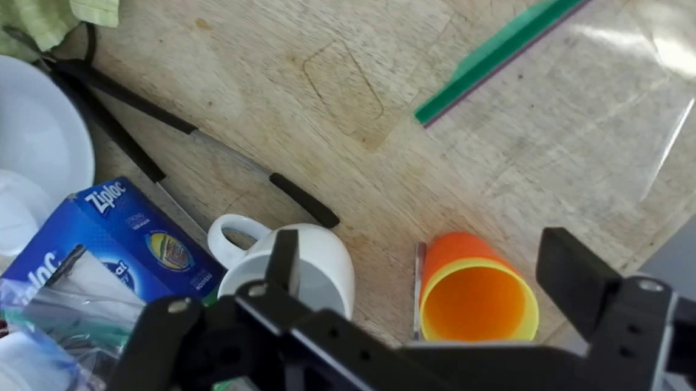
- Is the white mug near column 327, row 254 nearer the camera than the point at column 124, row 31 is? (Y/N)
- Y
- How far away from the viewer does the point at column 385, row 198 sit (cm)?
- Roughly 39.0 cm from the viewpoint.
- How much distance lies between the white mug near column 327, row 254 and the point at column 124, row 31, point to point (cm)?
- Best guess: 26.2 cm.
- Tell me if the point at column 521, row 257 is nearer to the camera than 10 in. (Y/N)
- N
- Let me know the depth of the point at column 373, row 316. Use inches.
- The camera is 16.5 in from the point at column 373, row 316.
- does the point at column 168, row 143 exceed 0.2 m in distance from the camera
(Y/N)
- Y
